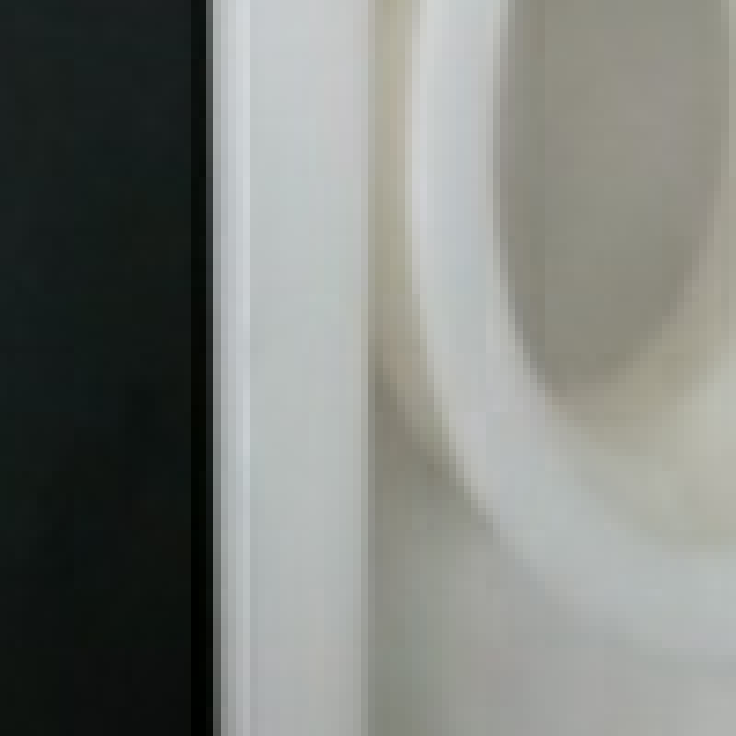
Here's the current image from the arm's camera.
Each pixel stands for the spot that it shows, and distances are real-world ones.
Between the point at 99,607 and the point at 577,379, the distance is 5 centimetres.
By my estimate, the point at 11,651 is 9 centimetres from the camera.
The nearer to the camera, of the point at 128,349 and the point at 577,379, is the point at 128,349.
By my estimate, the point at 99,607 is 9 centimetres from the camera.
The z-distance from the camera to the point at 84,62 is 9 centimetres.
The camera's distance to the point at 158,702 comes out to 9 centimetres.
